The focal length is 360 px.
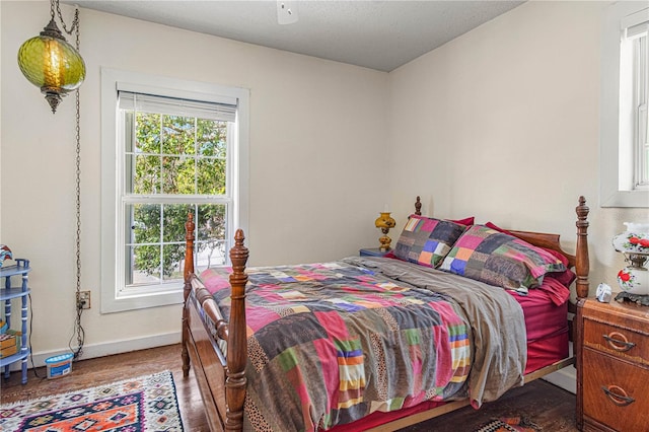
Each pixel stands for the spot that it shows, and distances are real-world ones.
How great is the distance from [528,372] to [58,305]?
320 centimetres

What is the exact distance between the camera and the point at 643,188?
2109 mm

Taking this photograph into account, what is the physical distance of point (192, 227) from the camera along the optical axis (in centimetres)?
241

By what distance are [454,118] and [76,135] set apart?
10.2 ft

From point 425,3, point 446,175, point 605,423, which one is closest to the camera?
point 605,423

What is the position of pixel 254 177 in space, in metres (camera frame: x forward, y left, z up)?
(3.38, 0.66, 0.36)

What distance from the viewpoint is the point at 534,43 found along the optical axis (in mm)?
2580

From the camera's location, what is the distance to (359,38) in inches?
126

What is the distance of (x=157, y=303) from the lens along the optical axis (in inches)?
119

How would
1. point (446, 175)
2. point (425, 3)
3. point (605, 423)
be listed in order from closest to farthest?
point (605, 423)
point (425, 3)
point (446, 175)

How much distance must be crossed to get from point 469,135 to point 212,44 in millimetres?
2381

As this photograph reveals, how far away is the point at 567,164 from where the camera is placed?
7.81ft

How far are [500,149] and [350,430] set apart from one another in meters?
2.34

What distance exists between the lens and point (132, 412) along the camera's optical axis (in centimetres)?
204

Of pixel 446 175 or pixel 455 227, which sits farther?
pixel 446 175

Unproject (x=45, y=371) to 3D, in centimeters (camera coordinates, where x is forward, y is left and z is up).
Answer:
(255, 198, -110)

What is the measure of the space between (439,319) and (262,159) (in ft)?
7.63

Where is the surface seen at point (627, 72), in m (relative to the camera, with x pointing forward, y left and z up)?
(2.14, -1.80, 0.85)

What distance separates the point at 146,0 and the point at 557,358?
361 cm

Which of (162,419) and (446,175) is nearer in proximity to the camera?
(162,419)

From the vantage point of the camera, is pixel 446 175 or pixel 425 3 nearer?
pixel 425 3

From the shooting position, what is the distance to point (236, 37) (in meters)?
3.19

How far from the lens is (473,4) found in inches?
105
